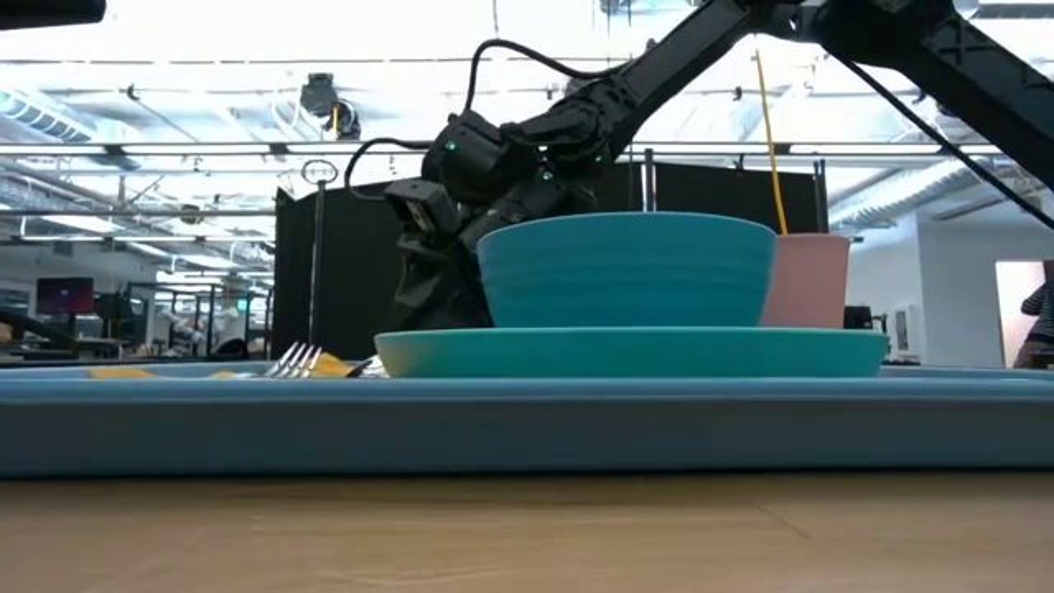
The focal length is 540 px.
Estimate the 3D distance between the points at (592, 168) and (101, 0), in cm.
34.2
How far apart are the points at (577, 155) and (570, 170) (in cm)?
3.9
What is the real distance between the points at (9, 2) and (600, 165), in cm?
37.8
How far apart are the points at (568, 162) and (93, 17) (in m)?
0.321
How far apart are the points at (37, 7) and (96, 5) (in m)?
0.020
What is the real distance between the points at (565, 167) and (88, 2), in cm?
33.7
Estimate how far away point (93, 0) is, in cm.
22.1
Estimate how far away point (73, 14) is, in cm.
22.8
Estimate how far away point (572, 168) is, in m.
0.476
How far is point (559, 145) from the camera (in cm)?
44.9
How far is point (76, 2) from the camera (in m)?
0.220
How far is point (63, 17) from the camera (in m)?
0.228
